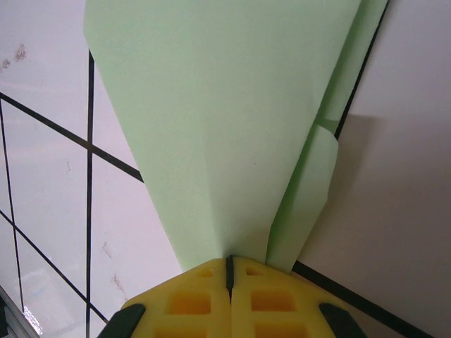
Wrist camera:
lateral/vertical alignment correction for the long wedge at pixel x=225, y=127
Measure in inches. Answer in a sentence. The offset is 0.1 in left and 1.9 in up.
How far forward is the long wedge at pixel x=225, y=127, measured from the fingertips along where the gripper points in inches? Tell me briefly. 0.4 in from the fingertips.
